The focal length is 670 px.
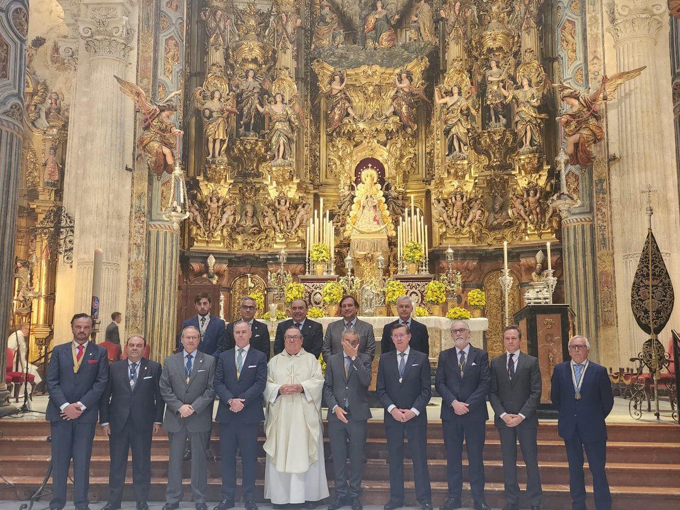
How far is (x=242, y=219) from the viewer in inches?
645

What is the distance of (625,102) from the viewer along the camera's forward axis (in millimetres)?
12422

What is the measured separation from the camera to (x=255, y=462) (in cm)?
629

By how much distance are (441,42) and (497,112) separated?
2.61m

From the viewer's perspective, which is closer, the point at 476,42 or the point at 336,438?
the point at 336,438

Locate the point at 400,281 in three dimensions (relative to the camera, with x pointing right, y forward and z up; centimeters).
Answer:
(120, 1337, -52)

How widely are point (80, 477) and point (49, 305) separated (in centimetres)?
1064

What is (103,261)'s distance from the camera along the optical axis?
41.0 ft

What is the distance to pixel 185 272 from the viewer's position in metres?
15.6

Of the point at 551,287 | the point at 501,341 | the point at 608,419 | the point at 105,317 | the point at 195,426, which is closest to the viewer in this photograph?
the point at 195,426

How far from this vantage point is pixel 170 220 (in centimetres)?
1379

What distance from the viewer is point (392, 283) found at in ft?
36.9

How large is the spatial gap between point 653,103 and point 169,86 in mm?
9638

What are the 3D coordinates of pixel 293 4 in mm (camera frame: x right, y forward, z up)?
(-1184, 17250, 6414)

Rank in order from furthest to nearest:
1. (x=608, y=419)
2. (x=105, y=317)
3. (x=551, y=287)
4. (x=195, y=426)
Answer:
1. (x=105, y=317)
2. (x=551, y=287)
3. (x=608, y=419)
4. (x=195, y=426)

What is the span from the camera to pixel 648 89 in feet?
40.2

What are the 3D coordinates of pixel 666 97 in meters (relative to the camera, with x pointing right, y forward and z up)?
(5.93, 12.23, 2.86)

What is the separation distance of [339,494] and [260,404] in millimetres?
1112

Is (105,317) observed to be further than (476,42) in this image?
No

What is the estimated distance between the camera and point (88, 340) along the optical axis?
251 inches

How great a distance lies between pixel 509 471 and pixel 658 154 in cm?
816

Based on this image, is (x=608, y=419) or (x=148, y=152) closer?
(x=608, y=419)

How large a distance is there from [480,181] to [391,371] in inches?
409
